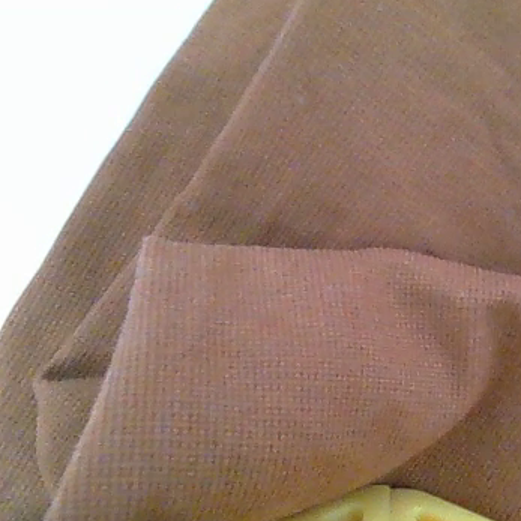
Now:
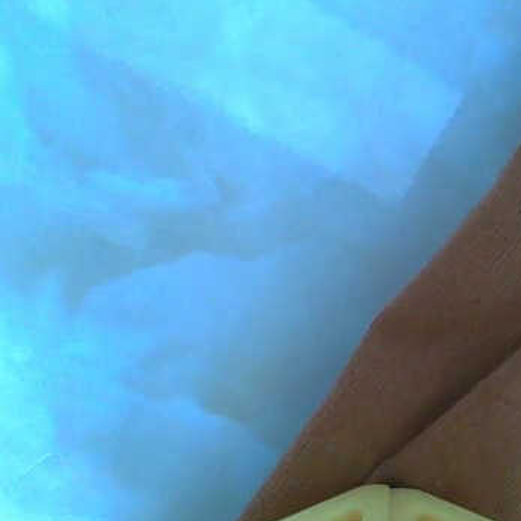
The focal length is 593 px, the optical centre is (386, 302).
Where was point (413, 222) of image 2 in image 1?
out of view
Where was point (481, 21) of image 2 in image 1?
out of view
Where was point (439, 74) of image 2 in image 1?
out of view
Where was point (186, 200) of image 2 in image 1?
out of view
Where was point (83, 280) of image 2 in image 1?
out of view
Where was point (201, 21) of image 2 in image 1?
out of view
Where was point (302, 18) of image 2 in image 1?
out of view
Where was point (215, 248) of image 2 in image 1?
out of view
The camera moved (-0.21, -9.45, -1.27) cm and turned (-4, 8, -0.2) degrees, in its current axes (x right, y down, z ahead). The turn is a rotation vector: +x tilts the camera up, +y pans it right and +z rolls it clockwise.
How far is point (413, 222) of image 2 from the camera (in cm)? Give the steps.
In image 1: out of view, so can't triangulate
Depth by eye: about 10.6 cm
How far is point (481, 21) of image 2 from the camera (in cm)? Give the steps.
In image 1: out of view, so can't triangulate
Depth by eye: about 10.4 cm
